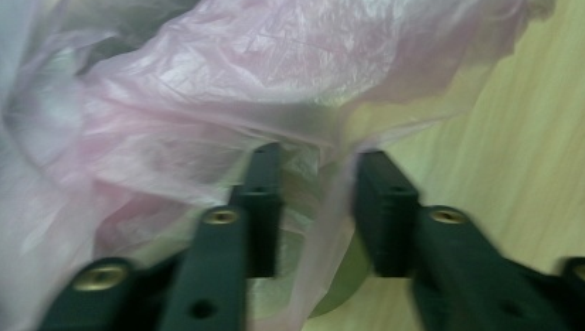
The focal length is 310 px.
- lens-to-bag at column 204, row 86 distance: 0.134 m
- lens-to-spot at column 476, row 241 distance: 0.064 m
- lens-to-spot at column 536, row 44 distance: 0.309 m
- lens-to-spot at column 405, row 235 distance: 0.079 m
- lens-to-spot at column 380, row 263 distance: 0.083 m
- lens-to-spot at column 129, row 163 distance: 0.153 m
